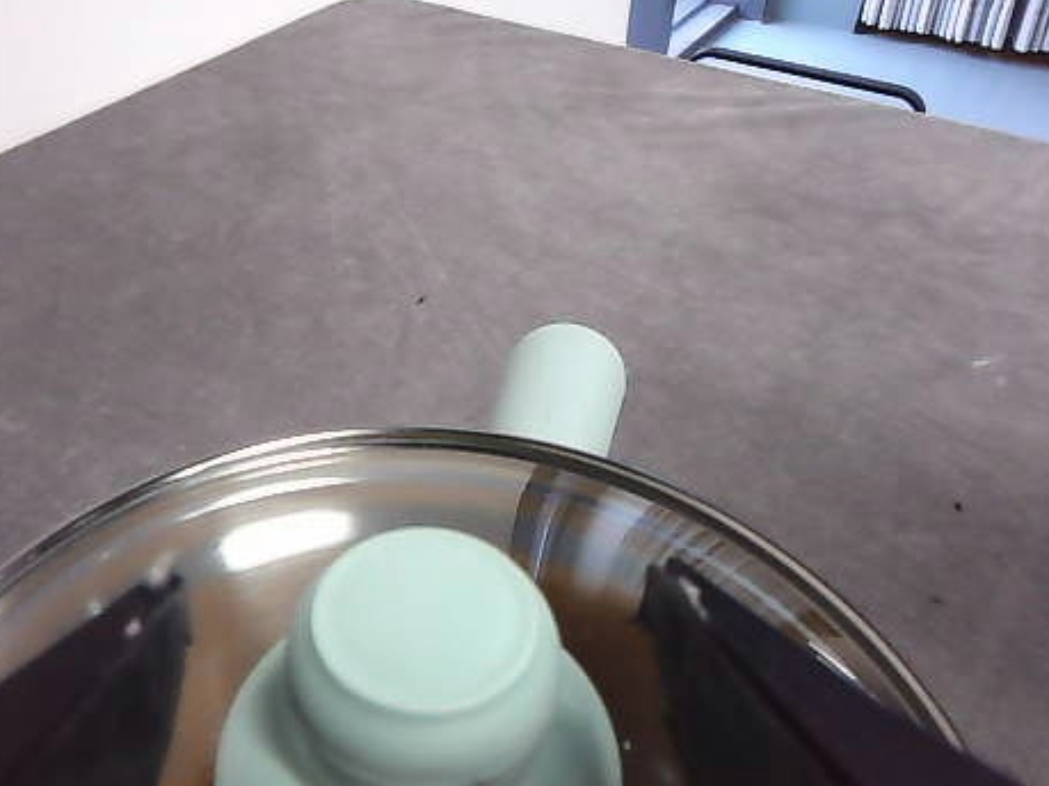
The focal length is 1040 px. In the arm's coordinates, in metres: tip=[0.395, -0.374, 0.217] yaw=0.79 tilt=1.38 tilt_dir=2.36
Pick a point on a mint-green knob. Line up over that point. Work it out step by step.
Mint-green knob: at (417, 679)
Spot straight below the gripper: (429, 597)
Error right in the picture: about -0.001 m
Error up in the picture: about -0.013 m
Picture right, in the arm's axes = (cos(yaw), sin(yaw)) = (cos(0.79), sin(0.79)) = (0.704, 0.710)
Picture up, in the arm's axes = (-sin(yaw), cos(yaw)) = (-0.710, 0.704)
Move = error right * picture right + error up * picture up = -0.001 * (0.704, 0.710) + (-0.013) * (-0.710, 0.704) = (0.009, -0.010) m
Goal = tip + move = (0.395, -0.374) + (0.009, -0.010) = (0.404, -0.384) m
Distance to move = sqrt(0.009^2 + (-0.010)^2) = 0.013 m
Lined up before moving (within 0.02 m)? 0.013 < 0.02, so yes
